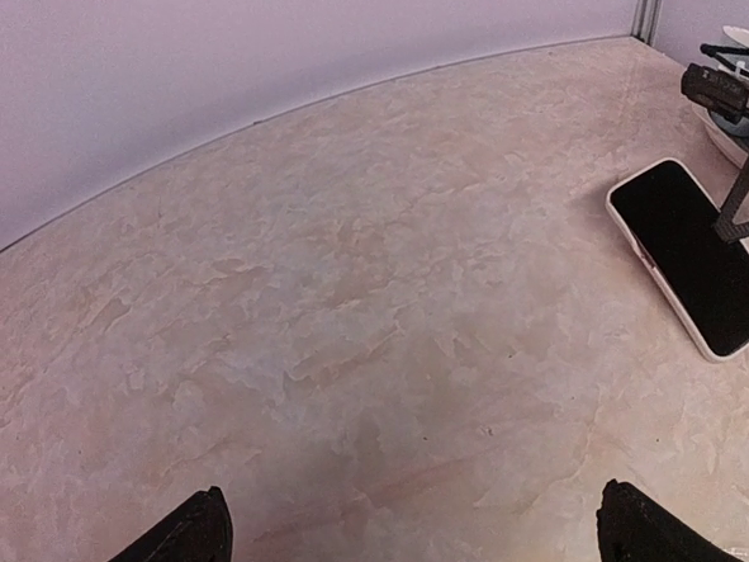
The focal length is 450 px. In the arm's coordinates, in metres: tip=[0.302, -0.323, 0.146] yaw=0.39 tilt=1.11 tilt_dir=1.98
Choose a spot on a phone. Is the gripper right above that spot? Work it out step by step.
Phone: pixel (716, 288)
Spot straight below the gripper: (424, 559)
Error right in the picture ≈ 0.213 m
Error up in the picture ≈ 0.146 m
Picture right, in the arm's axes = (cos(yaw), sin(yaw)) = (cos(0.39), sin(0.39)) = (0.925, 0.380)
Picture up, in the arm's axes = (-sin(yaw), cos(yaw)) = (-0.380, 0.925)
Move = error right × picture right + error up × picture up = 0.213 × (0.925, 0.380) + 0.146 × (-0.380, 0.925) = (0.142, 0.216) m
Goal = tip + move = (0.302, -0.323) + (0.142, 0.216) = (0.444, -0.107) m
Length of the move = √(0.142² + 0.216²) = 0.258 m
Lined up (within 0.02 m)? 0.258 ≥ 0.02, so no
